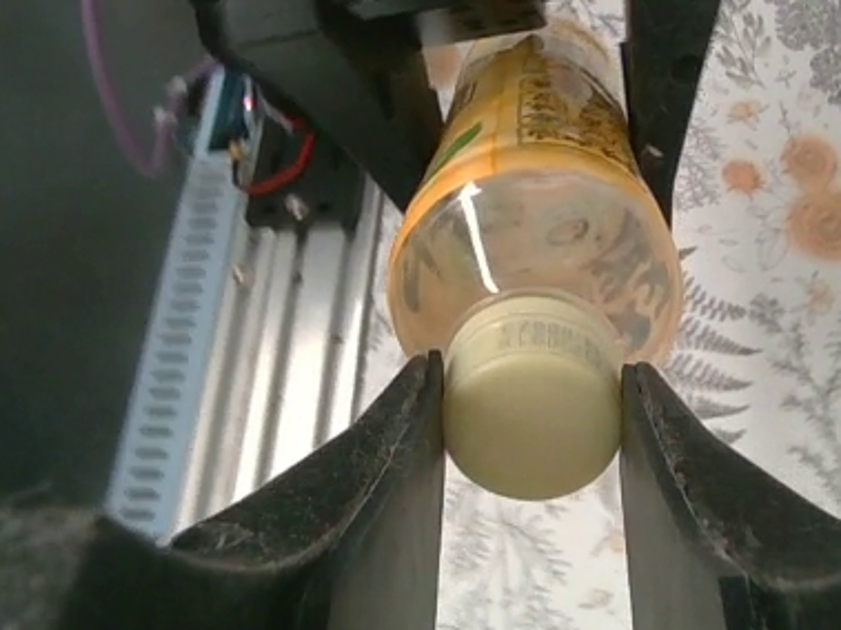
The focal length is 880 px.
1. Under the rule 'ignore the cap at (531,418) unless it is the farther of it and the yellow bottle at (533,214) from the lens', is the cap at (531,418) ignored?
Yes.
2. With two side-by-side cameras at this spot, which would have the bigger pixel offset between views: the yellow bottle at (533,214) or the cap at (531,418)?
The cap.
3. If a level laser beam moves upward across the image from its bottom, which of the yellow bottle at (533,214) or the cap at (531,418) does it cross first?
The cap.
